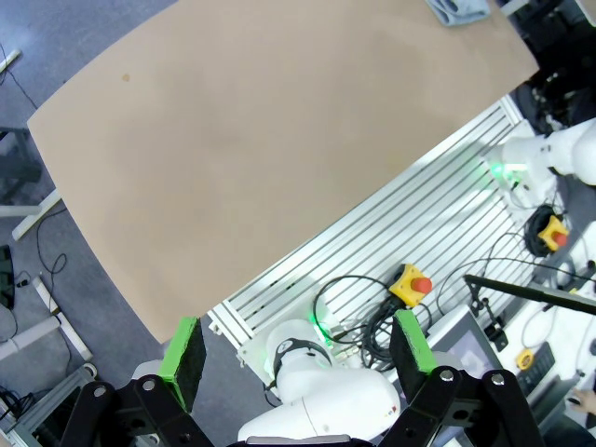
Next: the surface at (337,358) or the surface at (341,42), which is closer to the camera?
It's the surface at (341,42).
Next: the surface at (445,196) or the surface at (128,75), which is closer to the camera?
It's the surface at (128,75).
Next: the surface at (506,90) or the surface at (38,133), which is closer to the camera?
It's the surface at (38,133).
What's the depth of the surface at (272,279) in this frame? No need to be exact.
That's 79cm.
